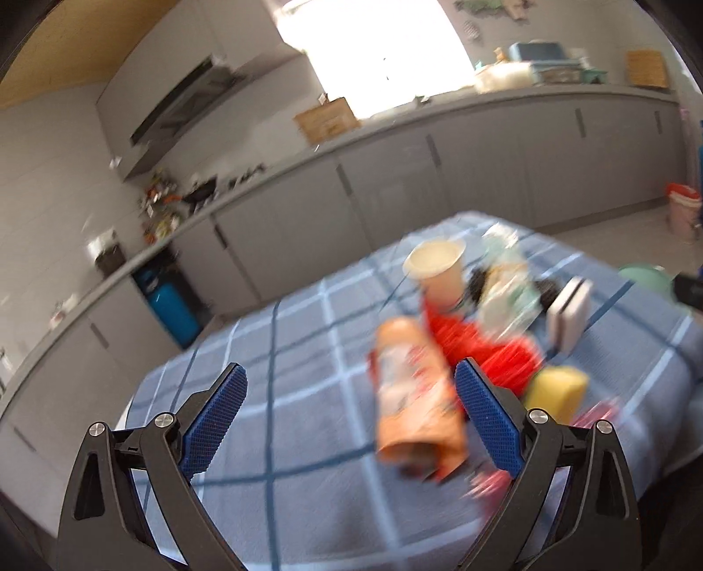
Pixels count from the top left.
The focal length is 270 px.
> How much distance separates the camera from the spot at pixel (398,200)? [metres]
approx. 1.207 m
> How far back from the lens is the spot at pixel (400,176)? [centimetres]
approx. 114.0 cm
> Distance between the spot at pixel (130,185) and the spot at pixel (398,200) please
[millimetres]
approx. 2260 mm
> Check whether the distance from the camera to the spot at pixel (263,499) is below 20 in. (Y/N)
Y
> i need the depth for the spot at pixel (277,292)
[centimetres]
approx. 164.9 cm
